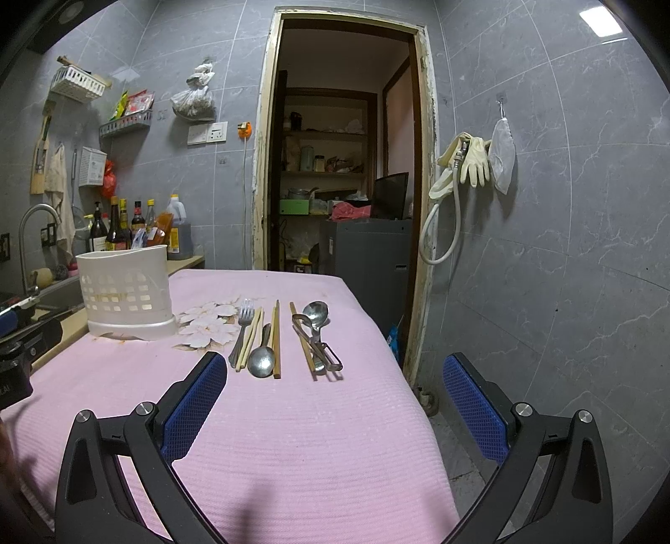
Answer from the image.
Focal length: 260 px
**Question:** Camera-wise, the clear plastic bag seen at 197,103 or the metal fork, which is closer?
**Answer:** the metal fork

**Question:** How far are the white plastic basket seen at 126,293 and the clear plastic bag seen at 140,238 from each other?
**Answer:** 0.625 metres

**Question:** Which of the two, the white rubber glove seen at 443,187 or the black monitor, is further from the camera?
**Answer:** the black monitor

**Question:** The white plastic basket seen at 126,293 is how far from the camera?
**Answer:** 0.277 metres

